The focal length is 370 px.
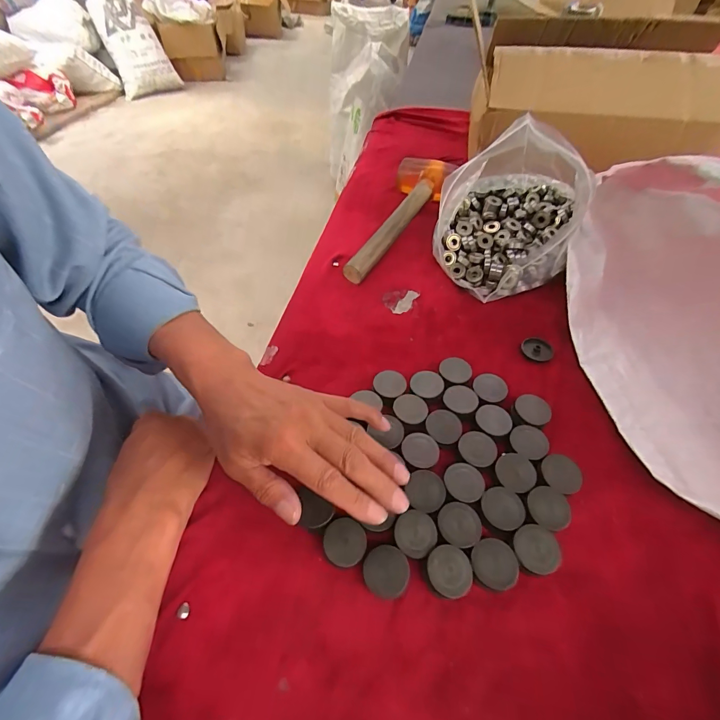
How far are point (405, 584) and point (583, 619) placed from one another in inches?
5.05

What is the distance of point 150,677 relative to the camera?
236 millimetres

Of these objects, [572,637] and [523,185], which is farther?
[523,185]

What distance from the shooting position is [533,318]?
0.428m

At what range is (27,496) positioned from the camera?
245 millimetres

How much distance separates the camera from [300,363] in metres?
0.394

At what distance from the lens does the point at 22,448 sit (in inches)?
9.43

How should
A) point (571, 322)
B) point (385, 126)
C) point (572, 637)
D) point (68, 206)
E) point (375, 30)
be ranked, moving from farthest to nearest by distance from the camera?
point (375, 30), point (385, 126), point (571, 322), point (68, 206), point (572, 637)

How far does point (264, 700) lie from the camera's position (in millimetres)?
231

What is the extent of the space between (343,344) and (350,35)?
187.7 centimetres

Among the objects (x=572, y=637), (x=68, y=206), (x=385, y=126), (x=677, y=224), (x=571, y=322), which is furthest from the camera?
(x=385, y=126)

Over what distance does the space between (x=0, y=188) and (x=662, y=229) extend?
0.658 meters

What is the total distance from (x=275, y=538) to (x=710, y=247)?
24.98 inches

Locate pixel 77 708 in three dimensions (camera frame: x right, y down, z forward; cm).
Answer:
(-14.0, 17.4, 18.2)

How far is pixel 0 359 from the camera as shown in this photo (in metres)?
0.213

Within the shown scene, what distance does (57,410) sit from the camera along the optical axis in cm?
26.0

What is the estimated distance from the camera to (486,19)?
59.65 inches

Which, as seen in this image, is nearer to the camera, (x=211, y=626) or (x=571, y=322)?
(x=211, y=626)

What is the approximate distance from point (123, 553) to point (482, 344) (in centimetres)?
37.0

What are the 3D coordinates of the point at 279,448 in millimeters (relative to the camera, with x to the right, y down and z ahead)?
(-57, 63, 257)

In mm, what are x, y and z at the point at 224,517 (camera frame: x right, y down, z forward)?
(-110, 128, 297)

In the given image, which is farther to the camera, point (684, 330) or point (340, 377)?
point (684, 330)

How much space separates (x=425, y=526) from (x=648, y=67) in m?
0.777
